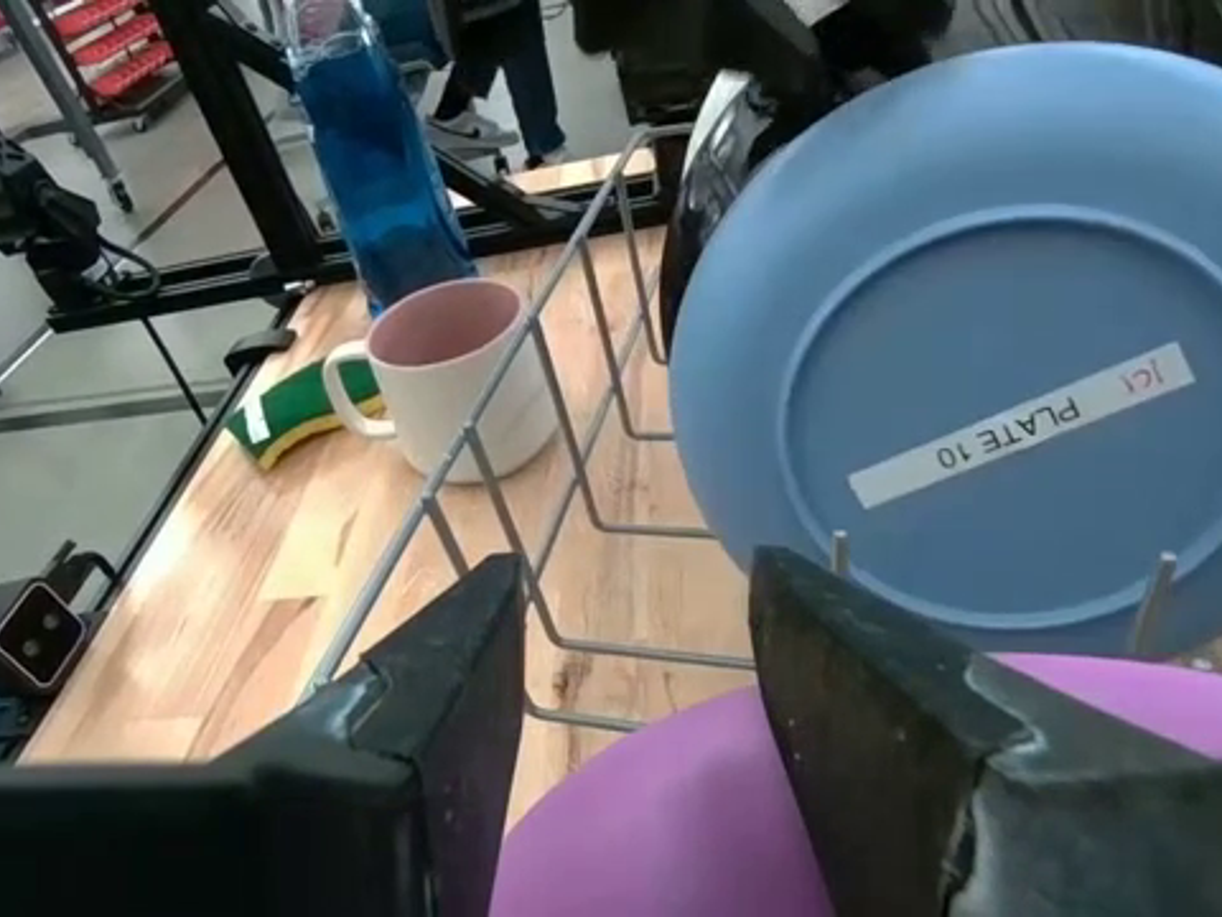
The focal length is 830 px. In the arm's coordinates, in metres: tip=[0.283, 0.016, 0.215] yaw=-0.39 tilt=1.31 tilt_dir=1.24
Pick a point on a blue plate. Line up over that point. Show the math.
Blue plate: at (1027, 347)
Going straight down, the gripper lands: below the image
Gap right in the image ≈ 0.097 m
Gap up in the image ≈ 0.104 m
Image right, in the arm's axes = (cos(yaw), sin(yaw)) = (cos(-0.39), sin(-0.39)) = (0.925, -0.380)
Image up, in the arm's axes = (-sin(yaw), cos(yaw)) = (0.380, 0.925)
Move = gap right × image right + gap up × image up = 0.097 × (0.925, -0.380) + 0.104 × (0.380, 0.925) = (0.129, 0.059) m
Goal = tip + move = (0.283, 0.016) + (0.129, 0.059) = (0.412, 0.075) m
Distance to move = √(0.129² + 0.059²) = 0.142 m
Lined up to begin with (within 0.02 m)? 0.142 ≥ 0.02, so no
